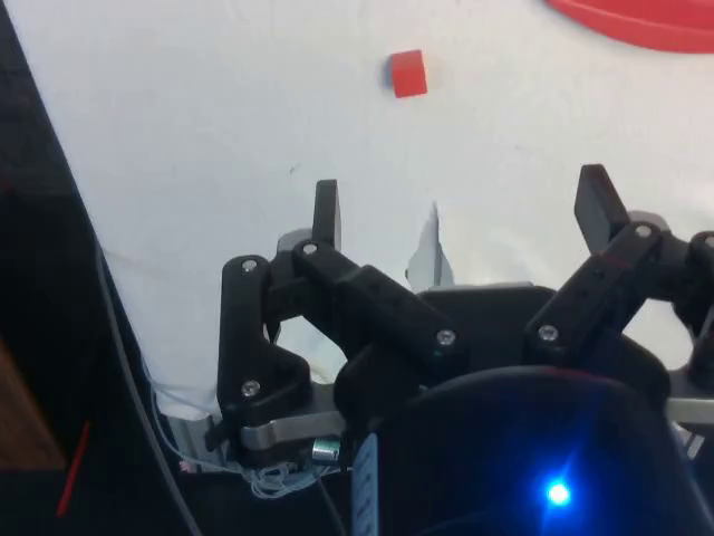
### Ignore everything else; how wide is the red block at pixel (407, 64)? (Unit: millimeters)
Roughly 29 millimeters

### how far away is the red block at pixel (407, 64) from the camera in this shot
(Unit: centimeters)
Roughly 60.7 centimeters

